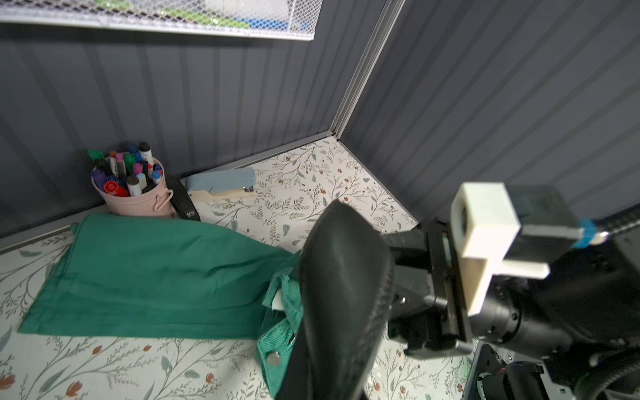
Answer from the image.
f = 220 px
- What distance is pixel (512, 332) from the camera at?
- 187 mm
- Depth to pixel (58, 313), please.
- 325 mm
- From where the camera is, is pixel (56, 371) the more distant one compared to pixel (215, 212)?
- No
